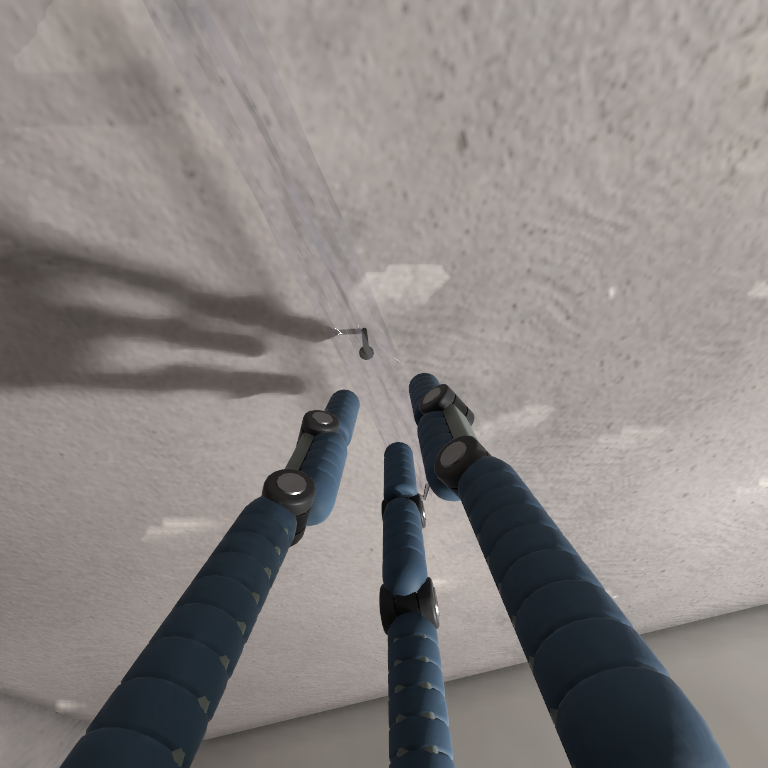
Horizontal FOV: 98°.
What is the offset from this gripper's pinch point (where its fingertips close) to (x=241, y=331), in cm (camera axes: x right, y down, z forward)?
(-9.8, -5.7, 5.9)

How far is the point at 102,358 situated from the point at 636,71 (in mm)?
354

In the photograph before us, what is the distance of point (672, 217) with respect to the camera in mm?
203

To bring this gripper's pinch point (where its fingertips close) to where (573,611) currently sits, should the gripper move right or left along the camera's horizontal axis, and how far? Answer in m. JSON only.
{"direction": "right", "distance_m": 0.024}

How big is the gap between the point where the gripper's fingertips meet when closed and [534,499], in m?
0.10

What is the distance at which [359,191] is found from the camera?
18.7 centimetres

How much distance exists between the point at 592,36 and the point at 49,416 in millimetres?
409

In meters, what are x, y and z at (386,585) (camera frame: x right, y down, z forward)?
(0.001, 0.068, 0.112)

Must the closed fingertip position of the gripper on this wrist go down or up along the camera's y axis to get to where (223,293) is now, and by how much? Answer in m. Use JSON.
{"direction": "up", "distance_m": 0.079}

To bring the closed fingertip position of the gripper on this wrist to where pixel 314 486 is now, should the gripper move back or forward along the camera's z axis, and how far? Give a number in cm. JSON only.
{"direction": "back", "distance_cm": 6.8}

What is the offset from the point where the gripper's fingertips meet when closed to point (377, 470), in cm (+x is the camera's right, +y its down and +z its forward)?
(-0.8, 5.5, 13.0)

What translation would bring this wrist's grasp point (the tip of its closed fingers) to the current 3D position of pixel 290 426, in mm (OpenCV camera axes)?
(-77, 13, 101)

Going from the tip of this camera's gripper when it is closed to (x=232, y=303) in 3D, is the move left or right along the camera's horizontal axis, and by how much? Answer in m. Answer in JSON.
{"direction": "left", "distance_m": 0.100}

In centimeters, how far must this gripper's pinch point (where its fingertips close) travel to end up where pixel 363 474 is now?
14.6

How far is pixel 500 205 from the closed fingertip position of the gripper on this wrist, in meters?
0.14

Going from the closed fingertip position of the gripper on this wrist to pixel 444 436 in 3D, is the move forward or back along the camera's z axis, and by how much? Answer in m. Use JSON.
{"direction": "back", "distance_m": 0.059}

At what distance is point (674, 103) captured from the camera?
17.5 centimetres

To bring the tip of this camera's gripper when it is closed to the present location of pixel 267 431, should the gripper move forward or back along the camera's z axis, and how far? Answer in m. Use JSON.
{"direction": "forward", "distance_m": 0.102}

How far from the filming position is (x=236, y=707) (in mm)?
547

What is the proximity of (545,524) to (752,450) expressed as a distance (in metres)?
0.40
